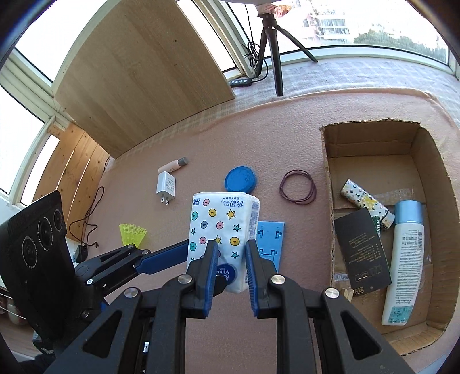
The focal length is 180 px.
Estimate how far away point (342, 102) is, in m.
0.25
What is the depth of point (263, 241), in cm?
22.1
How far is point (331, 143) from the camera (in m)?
0.20
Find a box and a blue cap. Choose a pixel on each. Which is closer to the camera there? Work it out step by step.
Box: at (371, 138), depth ≈ 17.0 cm
Blue cap: at (240, 179), depth ≈ 26.7 cm
Comparison: 17.0 < 26.7
Answer: box
